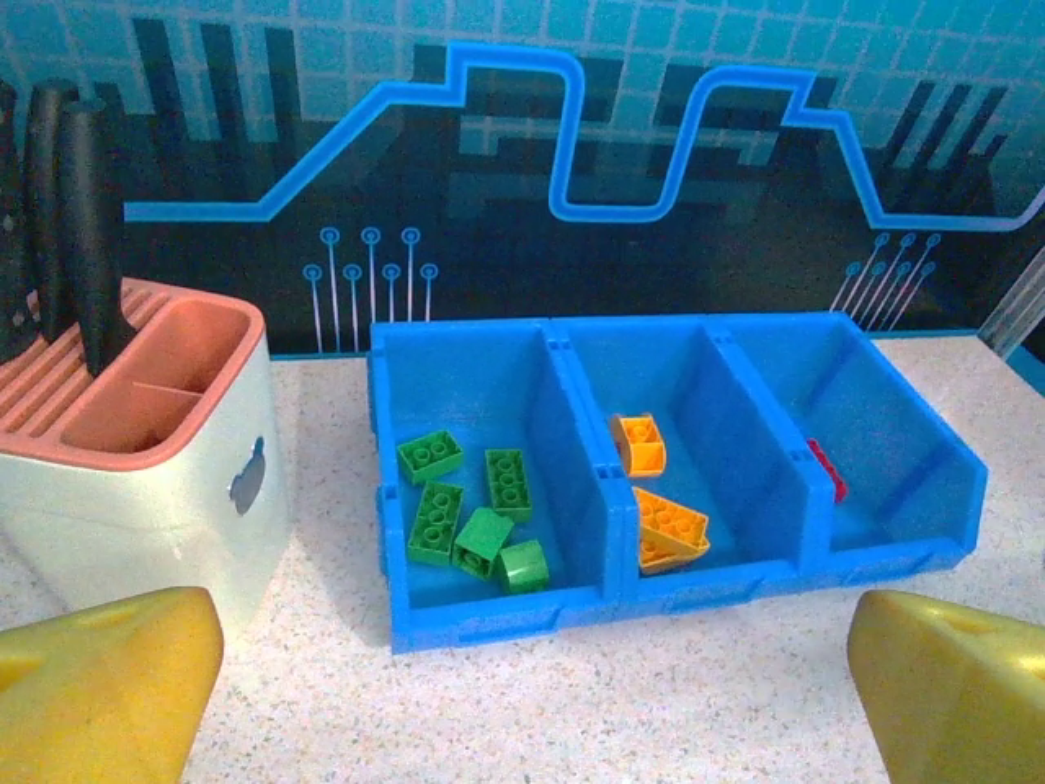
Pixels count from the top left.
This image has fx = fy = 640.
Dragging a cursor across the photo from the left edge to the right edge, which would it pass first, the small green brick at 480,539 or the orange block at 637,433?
the small green brick

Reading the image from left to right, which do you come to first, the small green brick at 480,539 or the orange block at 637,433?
the small green brick

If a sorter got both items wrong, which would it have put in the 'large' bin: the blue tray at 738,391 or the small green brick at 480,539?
the small green brick

